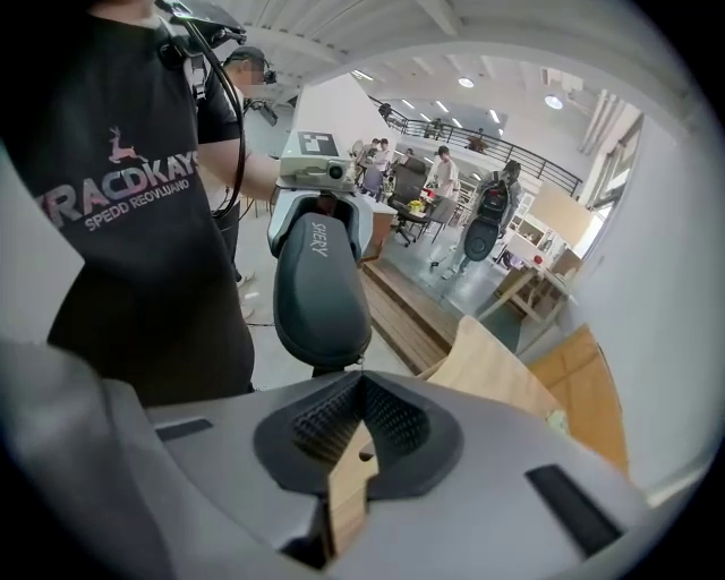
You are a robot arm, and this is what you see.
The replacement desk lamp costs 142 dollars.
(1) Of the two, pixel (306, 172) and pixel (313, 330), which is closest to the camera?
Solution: pixel (313, 330)
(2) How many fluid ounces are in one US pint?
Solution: There are 16 US fluid ounces in one US pint.
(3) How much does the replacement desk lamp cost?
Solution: The replacement desk lamp costs 142 dollars.
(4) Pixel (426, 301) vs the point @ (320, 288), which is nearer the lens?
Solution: the point @ (320, 288)
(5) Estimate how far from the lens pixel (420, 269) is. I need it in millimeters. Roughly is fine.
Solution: about 2084 millimeters
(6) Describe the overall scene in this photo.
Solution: A fisheye view shows a bright, white-walled indoor workspace with a railed upper level and several people in the background. A person in a dark T-shirt stands close by on the left, next to a dark rounded device with a camera on top. Part of a grey gripper fills the bottom edge, and pieces of wooden furniture are on the right.
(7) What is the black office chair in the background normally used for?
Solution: Sitting on
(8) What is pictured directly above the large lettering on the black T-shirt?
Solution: A deer
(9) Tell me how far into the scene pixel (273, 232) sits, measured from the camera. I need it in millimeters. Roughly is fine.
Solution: about 145 millimeters
